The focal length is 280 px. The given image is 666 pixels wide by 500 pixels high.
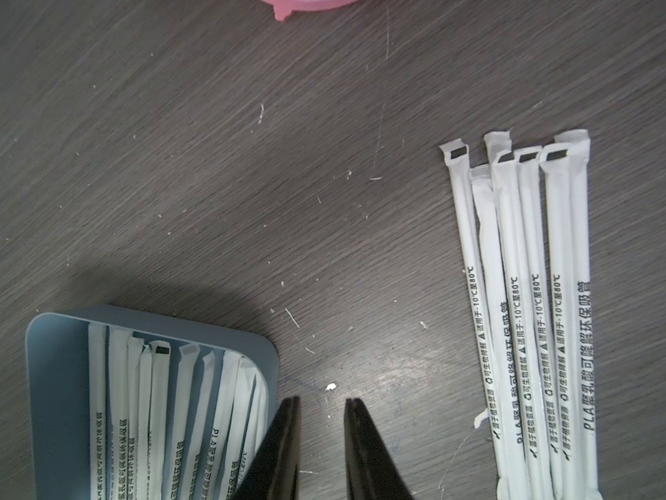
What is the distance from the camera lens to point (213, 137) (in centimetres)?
20.1

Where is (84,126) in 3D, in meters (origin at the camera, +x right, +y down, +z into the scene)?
(-0.197, -0.091, 0.219)

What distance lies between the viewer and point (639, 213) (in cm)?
16.1

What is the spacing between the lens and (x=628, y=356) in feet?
0.564

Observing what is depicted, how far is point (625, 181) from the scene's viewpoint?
16.1cm

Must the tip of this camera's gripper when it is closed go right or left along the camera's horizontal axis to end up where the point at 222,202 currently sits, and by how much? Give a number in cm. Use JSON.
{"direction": "left", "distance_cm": 8.2}

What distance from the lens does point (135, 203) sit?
0.220m

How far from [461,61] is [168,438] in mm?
342

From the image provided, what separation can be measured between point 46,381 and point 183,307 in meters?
0.113

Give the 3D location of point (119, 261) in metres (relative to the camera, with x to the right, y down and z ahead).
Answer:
(-0.178, 0.009, 0.230)

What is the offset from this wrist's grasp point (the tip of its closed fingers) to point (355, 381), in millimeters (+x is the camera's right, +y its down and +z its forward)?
(16, 39, 111)

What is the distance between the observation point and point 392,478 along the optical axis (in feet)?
0.204

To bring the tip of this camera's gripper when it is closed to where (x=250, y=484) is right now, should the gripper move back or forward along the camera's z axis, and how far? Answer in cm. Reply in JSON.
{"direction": "back", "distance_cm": 3.4}

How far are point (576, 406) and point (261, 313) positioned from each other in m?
0.217

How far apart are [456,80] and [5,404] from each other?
0.488 metres

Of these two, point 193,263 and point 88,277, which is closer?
point 193,263

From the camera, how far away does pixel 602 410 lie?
0.179 meters

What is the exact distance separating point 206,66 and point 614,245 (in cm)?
28.1

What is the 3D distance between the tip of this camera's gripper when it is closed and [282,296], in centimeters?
12.0

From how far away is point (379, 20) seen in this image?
172mm

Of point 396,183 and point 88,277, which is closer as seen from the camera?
point 396,183

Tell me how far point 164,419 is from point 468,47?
0.335 meters

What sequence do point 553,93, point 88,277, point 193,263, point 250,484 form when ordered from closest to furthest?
point 250,484, point 553,93, point 193,263, point 88,277

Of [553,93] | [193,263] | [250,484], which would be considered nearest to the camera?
[250,484]

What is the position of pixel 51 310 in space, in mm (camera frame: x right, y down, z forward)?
(-257, 51, 252)

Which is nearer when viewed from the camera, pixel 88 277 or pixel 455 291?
pixel 455 291

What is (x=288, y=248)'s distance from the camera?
20.2 cm
